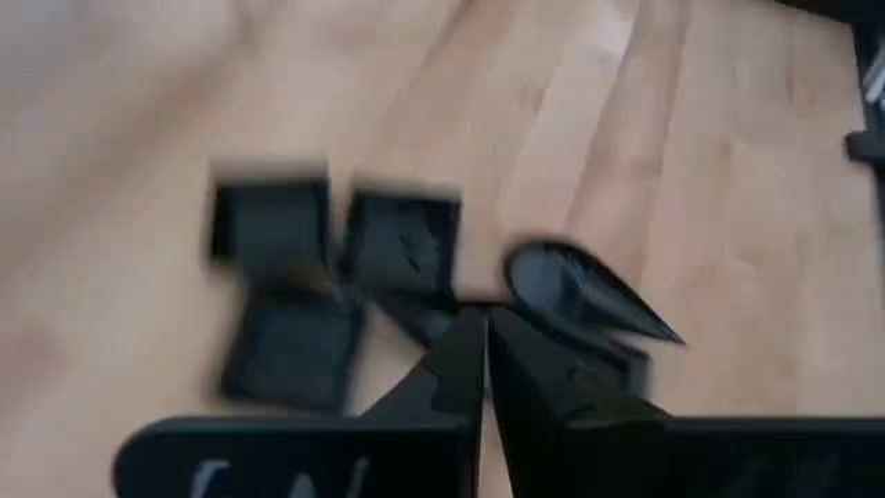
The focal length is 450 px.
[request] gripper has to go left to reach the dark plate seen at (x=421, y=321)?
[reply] Yep
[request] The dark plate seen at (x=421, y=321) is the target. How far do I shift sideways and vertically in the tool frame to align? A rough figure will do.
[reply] 1 in to the left; 2 in down
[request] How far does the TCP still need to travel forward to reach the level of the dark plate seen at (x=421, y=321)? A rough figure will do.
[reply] 4 in
